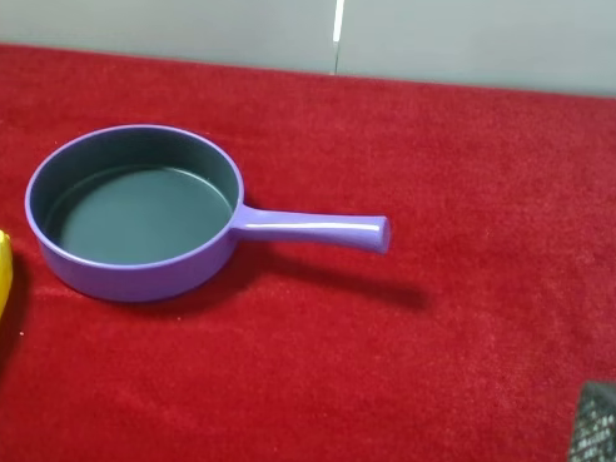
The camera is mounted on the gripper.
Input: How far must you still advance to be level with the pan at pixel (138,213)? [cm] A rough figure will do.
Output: Approx. 42 cm.
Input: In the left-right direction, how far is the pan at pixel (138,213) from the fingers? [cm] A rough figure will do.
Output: Roughly 7 cm to the left.
